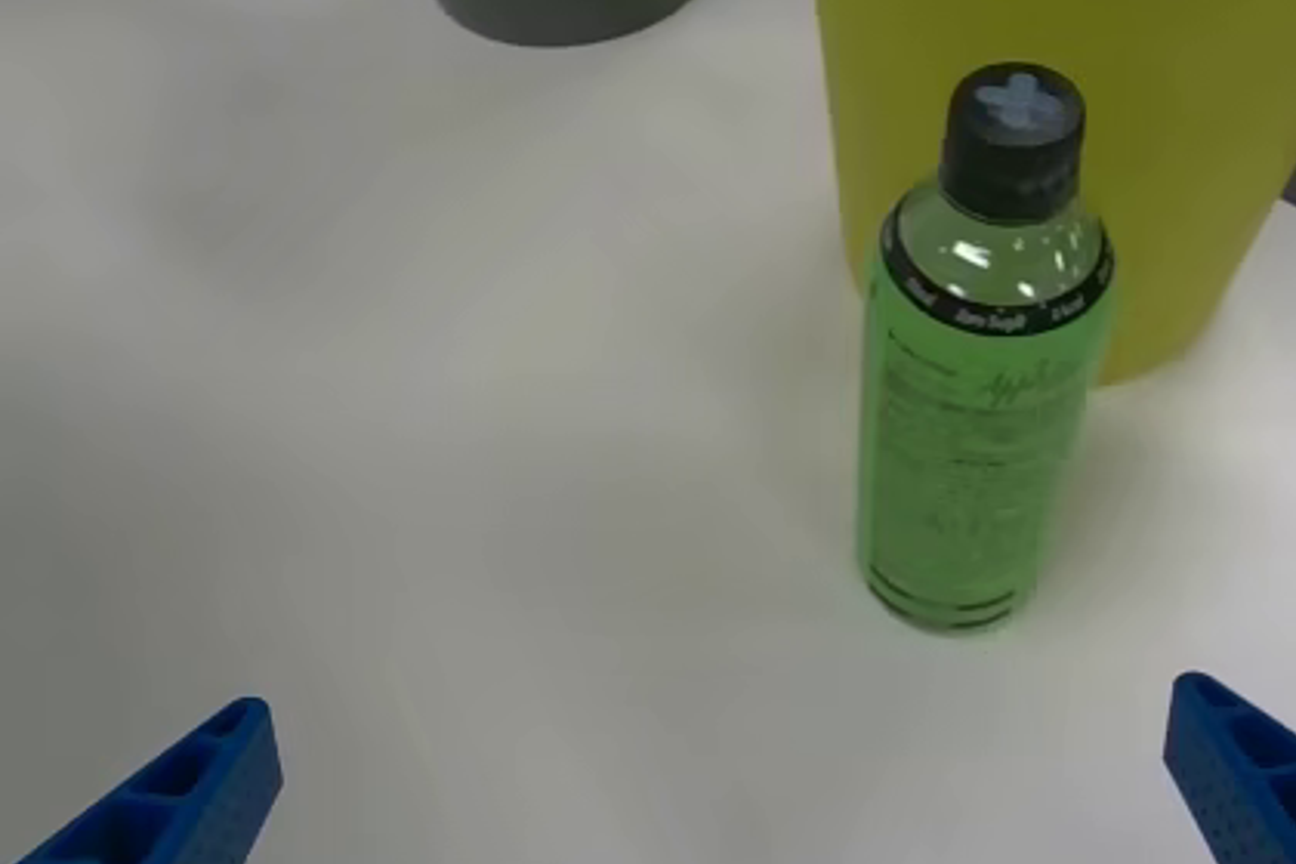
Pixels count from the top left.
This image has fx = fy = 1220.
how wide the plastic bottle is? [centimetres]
5.8 cm.
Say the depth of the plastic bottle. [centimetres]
28.8 cm.
